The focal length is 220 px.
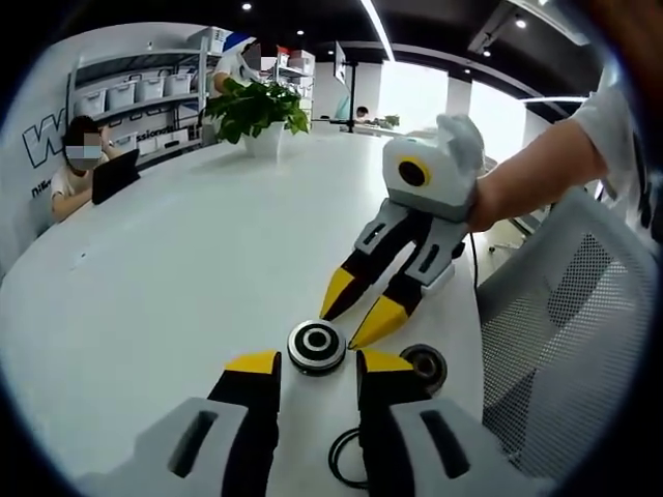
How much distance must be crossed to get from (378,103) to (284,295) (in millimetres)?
5423

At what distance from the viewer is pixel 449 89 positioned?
3.429 m

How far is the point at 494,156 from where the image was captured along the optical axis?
354.5cm

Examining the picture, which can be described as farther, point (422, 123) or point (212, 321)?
point (422, 123)

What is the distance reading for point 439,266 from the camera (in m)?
0.148

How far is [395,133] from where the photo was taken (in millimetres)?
2606

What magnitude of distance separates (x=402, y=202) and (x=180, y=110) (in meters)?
3.055

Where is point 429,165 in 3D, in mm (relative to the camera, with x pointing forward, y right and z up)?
(135, 71, 62)

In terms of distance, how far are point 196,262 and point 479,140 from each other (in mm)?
311

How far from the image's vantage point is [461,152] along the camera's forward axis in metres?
0.125

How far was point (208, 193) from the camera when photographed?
41.8 cm

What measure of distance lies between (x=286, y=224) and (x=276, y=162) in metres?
0.412

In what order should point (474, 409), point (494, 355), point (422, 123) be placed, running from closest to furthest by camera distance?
point (474, 409), point (494, 355), point (422, 123)

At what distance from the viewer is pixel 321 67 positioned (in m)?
3.994

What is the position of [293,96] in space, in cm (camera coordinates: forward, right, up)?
(59.6, -11.8, 52.4)

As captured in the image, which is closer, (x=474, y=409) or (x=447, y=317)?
(x=474, y=409)

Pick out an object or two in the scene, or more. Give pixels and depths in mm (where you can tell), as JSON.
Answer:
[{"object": "mesh chair", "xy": [565, 342]}, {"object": "wheel", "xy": [316, 346], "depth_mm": 143}]

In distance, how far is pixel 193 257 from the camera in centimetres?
24.2
